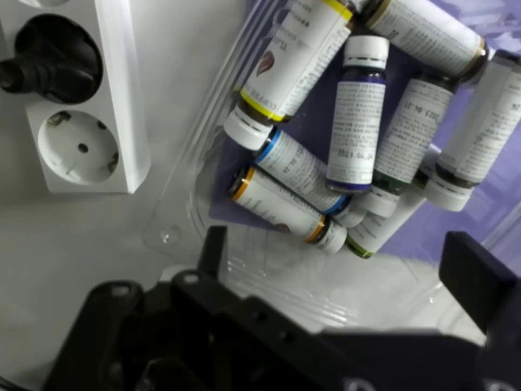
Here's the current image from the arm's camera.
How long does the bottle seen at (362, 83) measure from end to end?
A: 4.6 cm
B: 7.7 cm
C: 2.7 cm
B
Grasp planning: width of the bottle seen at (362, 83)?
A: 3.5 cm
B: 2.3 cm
B
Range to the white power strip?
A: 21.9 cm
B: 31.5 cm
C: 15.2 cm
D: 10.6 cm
A
